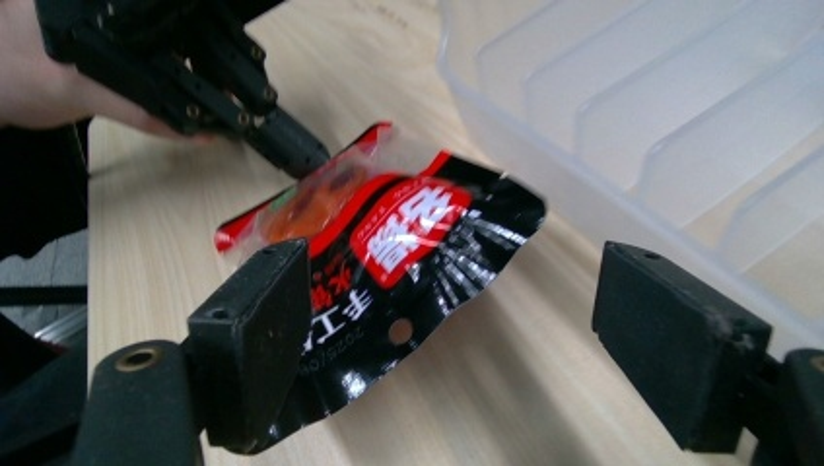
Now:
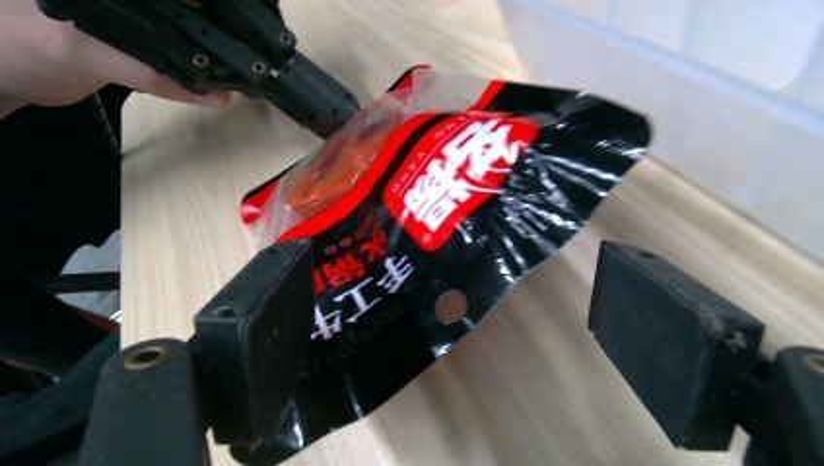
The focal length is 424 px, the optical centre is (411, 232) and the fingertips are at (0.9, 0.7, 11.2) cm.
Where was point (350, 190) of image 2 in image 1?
[321, 233]
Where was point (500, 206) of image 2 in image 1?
[441, 256]
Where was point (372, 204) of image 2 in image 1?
[340, 246]
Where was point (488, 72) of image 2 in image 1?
[440, 134]
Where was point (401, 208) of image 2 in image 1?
[364, 252]
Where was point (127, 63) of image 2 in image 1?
[122, 104]
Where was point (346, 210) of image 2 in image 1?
[318, 249]
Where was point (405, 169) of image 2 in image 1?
[368, 220]
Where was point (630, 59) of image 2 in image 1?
[539, 152]
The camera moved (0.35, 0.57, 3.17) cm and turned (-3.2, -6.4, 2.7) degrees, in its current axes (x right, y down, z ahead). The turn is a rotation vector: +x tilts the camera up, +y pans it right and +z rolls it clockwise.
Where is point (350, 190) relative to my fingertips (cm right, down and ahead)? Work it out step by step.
Match in image 1: (321, 233)
Lens distortion: small
Corrected for the turn = (321, 233) rotated by (3.2, 6.4, -2.7) degrees = (369, 213)
Parallax in y = 213 - 190 = 23 px
Pixels from centre = 213 - 232 = -19 px
Depth = (focal length × move down - pixels from centre × move ahead) / parallax = (424 × 0.57 - (-19) × 3.17) / 23 = (241.68 - (-60.23)) / 23 = 301.91 / 23 = 13.1 cm
Right of the camera = (x - centre x) × depth / focal length = (350 - 411) × 13.1 / 424 = -1.9 cm
Down from the camera = (y - centre y) × depth / focal length = (190 - 232) × 13.1 / 424 = -1.3 cm
Offset = (right, down, depth) - fingertips = (-1.9, -1.3, 13.1) - (0.9, 0.7, 11.2) = (-2.8, -2.0, 1.9) cm
Between the fingers? no
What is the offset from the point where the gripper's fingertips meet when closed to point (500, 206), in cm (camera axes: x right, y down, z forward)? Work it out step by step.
Match in image 1: (441, 256)
Lens distortion: small
Corrected for the turn = (441, 256) rotated by (3.2, 6.4, -2.7) degrees = (490, 230)
Parallax in y = 230 - 206 = 24 px
Pixels from centre = 230 - 232 = -2 px
Depth = (focal length × move down - pixels from centre × move ahead) / parallax = (424 × 0.57 - (-2) × 3.17) / 24 = (241.68 - (-6.34)) / 24 = 248.02 / 24 = 10.3 cm
Right of the camera = (x - centre x) × depth / focal length = (500 - 411) × 10.3 / 424 = 2.2 cm
Down from the camera = (y - centre y) × depth / focal length = (206 - 232) × 10.3 / 424 = -0.6 cm
Offset = (right, down, depth) - fingertips = (2.2, -0.6, 10.3) - (0.9, 0.7, 11.2) = (1.3, -1.3, -0.9) cm
Between the fingers? maybe
